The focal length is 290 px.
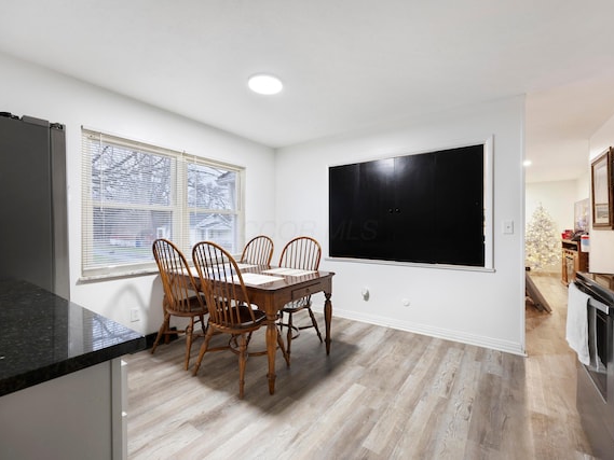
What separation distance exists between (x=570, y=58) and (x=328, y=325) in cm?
264

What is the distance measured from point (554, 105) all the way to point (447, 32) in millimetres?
1810

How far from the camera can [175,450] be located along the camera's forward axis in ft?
4.86

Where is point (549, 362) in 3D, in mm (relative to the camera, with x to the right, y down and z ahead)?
(2010, 1099, 2410)

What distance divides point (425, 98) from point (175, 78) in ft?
7.03

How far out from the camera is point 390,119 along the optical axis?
3155 mm

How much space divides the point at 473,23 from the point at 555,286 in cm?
582

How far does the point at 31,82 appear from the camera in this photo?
212cm

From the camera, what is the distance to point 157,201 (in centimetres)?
289

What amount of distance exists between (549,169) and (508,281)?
172 inches

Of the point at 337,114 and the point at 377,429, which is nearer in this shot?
the point at 377,429

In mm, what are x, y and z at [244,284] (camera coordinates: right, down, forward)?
(-424, 374, 1989)

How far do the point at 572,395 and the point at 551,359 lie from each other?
1.99ft

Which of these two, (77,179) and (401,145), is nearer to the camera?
(77,179)

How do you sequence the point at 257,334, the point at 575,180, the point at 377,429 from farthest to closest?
the point at 575,180 → the point at 257,334 → the point at 377,429

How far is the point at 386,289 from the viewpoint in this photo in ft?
10.9

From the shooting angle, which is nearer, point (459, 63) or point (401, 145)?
point (459, 63)

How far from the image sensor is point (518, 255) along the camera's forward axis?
2.58 meters

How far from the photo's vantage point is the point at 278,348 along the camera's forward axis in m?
2.68

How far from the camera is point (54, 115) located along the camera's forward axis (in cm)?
221

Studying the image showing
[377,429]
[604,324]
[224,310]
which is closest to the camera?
[604,324]

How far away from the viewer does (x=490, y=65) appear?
2088 millimetres

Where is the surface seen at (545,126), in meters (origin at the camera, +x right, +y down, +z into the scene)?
(2.75, -1.19, 3.36)
